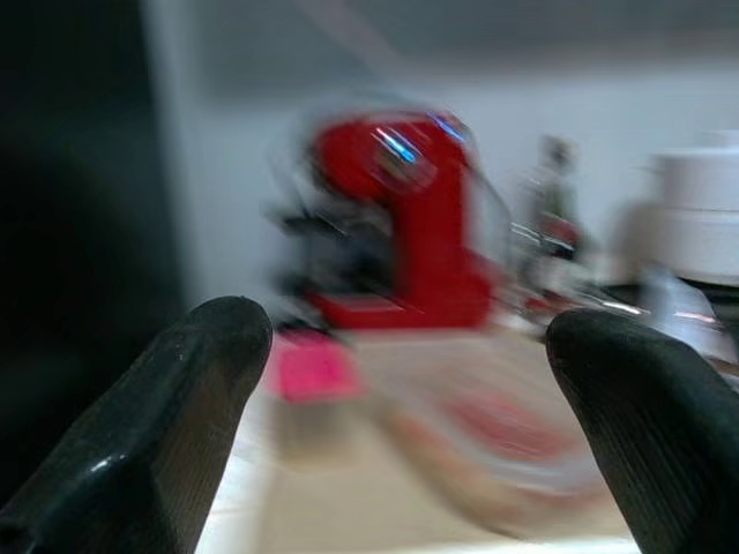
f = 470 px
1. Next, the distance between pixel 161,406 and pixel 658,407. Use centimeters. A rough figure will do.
7
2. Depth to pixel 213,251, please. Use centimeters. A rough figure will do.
81
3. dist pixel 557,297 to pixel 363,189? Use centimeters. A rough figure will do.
34
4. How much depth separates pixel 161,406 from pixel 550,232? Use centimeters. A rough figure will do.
63
